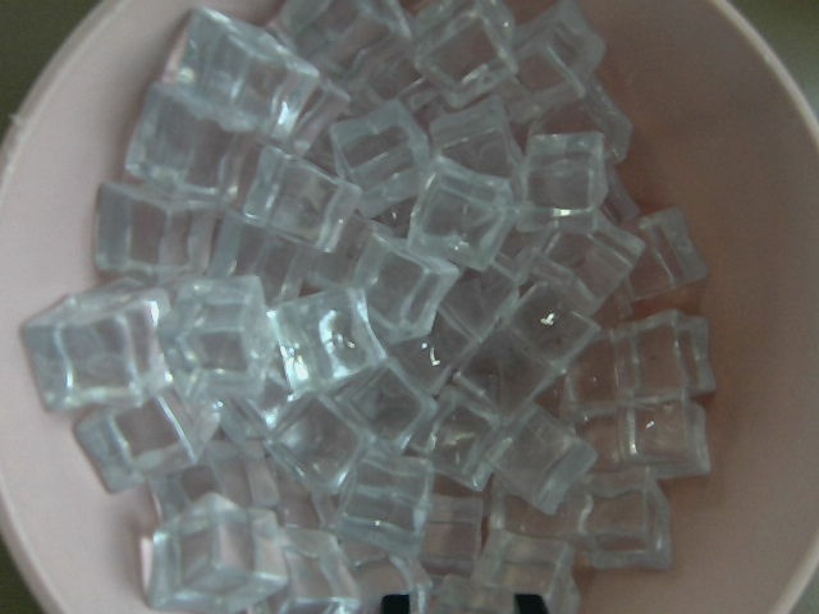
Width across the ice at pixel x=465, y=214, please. 2.8 centimetres.
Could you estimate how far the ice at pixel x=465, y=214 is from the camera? 17.0 centimetres.
